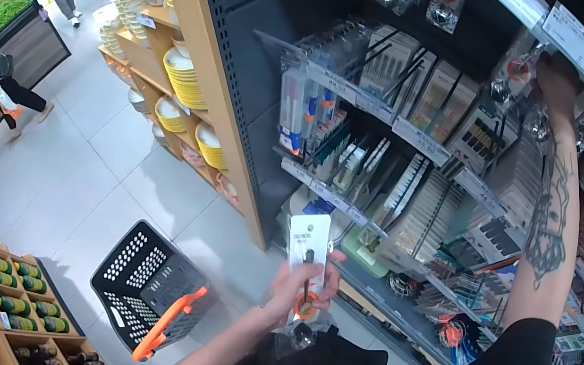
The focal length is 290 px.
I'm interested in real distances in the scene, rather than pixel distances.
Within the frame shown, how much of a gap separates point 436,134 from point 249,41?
0.52m

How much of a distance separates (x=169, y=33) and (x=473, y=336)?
1.58 metres

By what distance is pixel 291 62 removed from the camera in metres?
0.56

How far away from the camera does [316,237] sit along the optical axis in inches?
15.28

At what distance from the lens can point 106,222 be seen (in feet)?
5.36

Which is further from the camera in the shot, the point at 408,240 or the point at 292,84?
the point at 408,240

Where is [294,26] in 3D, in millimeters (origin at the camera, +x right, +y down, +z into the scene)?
(14, -330, 553)

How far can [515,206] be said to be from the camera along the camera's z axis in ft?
1.39

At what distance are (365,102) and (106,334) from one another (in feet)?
6.02

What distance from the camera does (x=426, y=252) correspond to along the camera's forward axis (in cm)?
74.7

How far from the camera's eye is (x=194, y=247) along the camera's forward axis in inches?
60.83

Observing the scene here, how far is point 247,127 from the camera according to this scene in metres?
0.69

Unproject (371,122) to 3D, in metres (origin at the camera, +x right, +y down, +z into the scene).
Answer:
(0.249, -0.192, 0.881)

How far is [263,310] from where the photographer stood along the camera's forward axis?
0.35 meters

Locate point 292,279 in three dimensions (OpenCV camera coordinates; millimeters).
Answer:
(1, 121, 351)

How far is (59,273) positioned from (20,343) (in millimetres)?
845

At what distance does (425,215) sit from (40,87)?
11.959ft

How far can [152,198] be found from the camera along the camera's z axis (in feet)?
5.61

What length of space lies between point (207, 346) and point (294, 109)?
0.50 m
